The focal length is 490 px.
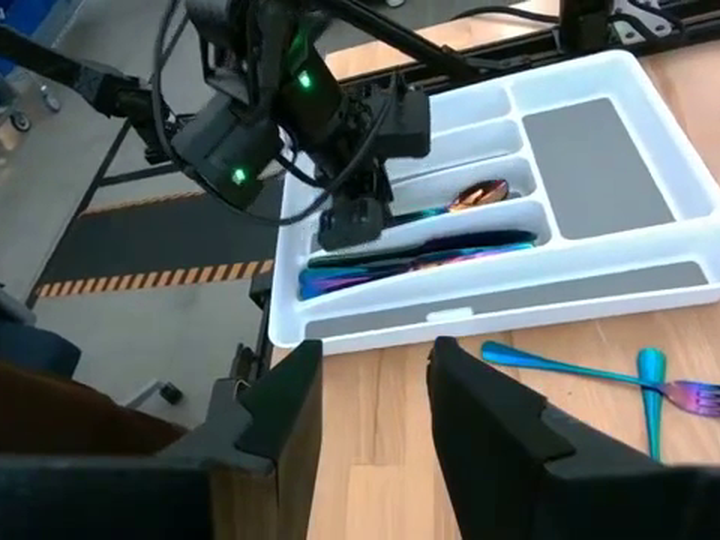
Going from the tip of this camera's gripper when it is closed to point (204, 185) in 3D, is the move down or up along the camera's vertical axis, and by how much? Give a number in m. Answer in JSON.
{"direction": "up", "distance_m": 0.081}

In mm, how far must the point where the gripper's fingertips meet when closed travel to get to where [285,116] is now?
293

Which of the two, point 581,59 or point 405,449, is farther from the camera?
point 581,59

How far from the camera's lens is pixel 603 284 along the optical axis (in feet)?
1.39

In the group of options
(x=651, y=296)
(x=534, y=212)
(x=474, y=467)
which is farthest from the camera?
(x=534, y=212)

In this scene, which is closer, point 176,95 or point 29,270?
point 29,270

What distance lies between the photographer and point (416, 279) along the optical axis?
447mm

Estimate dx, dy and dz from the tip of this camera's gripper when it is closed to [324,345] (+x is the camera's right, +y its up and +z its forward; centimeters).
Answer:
(-3.7, -5.1, 34.3)

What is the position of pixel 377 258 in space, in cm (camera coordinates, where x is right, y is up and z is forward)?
(1.7, 1.1, 50.2)

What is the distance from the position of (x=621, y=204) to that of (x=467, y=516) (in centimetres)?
46.2

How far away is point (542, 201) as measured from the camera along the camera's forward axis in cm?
44.9

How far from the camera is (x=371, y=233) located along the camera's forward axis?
40.1cm

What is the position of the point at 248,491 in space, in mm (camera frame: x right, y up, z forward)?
(-10, -20, 43)

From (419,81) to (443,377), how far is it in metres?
0.65

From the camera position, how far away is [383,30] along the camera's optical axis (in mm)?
577

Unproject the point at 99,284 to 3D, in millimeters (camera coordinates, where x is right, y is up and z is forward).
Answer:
(-1076, -59, 1932)

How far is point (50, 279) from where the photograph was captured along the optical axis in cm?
205.1

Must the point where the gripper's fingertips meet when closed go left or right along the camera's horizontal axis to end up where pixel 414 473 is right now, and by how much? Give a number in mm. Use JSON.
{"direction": "right", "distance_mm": 40}

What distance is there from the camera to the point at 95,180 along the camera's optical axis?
7.821 ft

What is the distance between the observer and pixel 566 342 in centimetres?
41.6

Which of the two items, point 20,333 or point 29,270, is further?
point 29,270

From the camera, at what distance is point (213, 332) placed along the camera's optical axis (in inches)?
63.35

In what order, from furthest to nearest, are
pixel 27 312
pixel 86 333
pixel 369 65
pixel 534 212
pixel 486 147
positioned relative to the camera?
pixel 86 333 > pixel 27 312 > pixel 369 65 > pixel 486 147 > pixel 534 212

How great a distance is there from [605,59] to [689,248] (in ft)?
0.78

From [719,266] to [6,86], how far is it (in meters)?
3.84

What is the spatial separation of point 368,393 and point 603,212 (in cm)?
27.9

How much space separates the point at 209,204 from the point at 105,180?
0.78 metres
